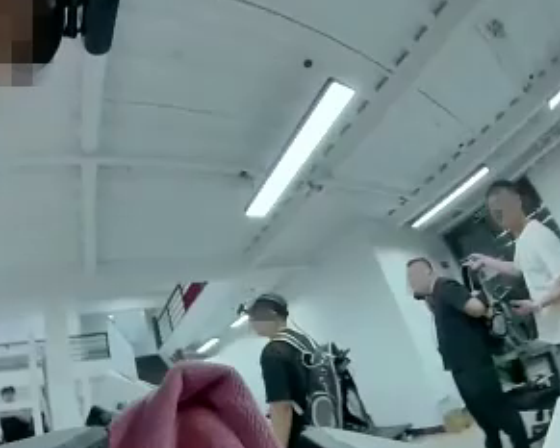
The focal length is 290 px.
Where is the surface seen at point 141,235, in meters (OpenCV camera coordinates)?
(-1.411, 0.081, 2.785)

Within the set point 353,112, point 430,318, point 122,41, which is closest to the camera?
point 122,41

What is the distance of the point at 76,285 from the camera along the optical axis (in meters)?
2.624

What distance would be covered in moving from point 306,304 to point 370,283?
1.265 m

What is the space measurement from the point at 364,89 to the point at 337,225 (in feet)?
7.210

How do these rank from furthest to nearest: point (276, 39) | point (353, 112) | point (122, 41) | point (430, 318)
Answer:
point (430, 318), point (353, 112), point (276, 39), point (122, 41)

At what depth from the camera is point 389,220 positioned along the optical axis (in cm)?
470.1

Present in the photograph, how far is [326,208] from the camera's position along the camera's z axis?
12.359ft

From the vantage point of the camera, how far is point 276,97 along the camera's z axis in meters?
2.163

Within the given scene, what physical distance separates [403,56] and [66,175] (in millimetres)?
2737

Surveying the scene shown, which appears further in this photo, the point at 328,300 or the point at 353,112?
the point at 328,300

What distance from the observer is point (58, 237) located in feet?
7.356

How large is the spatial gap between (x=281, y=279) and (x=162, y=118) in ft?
12.901

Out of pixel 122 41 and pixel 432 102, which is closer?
pixel 122 41

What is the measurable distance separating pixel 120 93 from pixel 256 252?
2.604m

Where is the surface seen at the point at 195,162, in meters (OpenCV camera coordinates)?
(-0.658, -0.513, 2.305)

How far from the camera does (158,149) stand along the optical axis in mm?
2065

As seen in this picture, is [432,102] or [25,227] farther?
[432,102]

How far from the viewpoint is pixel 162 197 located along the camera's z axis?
97.74 inches

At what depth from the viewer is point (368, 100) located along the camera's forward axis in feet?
8.310

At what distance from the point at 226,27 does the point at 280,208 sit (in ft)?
6.771

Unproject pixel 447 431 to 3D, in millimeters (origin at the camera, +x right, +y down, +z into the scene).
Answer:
(2096, 2222, 2782)

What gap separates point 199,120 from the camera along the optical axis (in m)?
2.037
